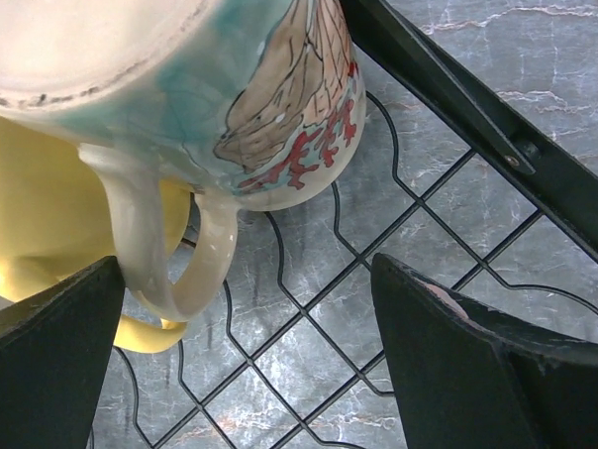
(1) Which way, up or down in the image, would the pale yellow mug at (13, 201) have to slide to end up at the teal-and-cream painted mug at (241, 82)?
Solution: up
(2) left or right: which way must the pale yellow mug at (13, 201) shift to be centred horizontally in the frame?
Solution: right
(3) The teal-and-cream painted mug at (241, 82) is fixed in place; which horizontal direction should the pale yellow mug at (13, 201) be shifted to reach it?
Solution: right
(4) Is the pale yellow mug at (13, 201) positioned nearer to the camera than the teal-and-cream painted mug at (241, 82), or farther away from it? Answer with closer or farther.
Solution: farther
